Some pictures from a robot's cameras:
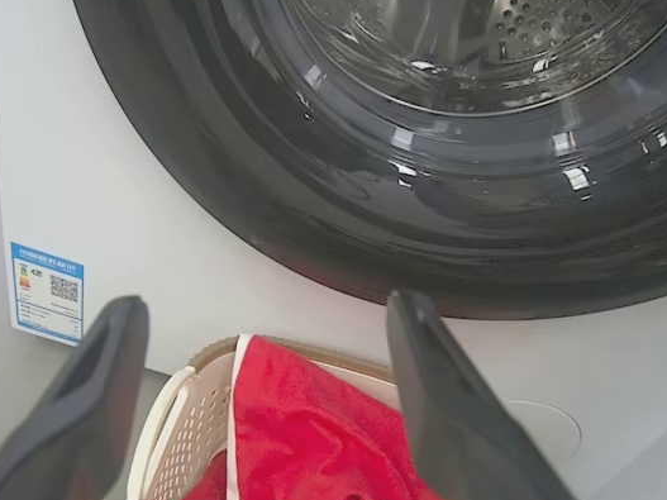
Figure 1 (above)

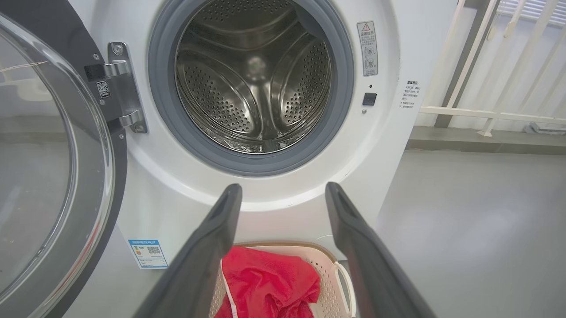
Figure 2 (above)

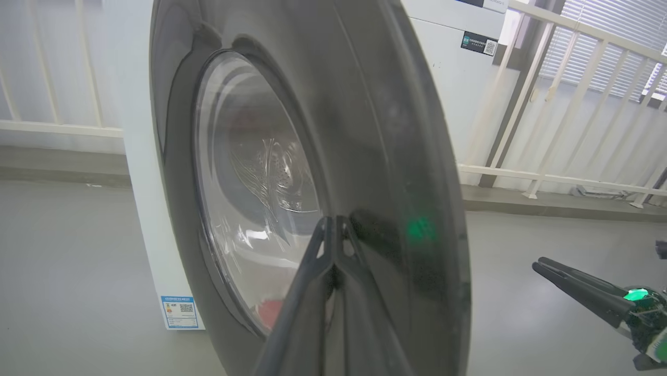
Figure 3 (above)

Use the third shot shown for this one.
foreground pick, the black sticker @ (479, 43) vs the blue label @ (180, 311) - The black sticker.
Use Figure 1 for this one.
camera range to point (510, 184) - 441 mm.
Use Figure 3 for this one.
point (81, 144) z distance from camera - 1132 mm.
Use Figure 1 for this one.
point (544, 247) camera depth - 439 mm.
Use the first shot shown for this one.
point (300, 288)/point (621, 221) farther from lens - Point (300, 288).
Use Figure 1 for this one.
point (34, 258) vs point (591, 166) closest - Point (591, 166).
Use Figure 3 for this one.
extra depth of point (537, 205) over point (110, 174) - 541 mm.
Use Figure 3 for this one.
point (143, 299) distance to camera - 641 mm.
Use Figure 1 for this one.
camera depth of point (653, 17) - 392 mm.
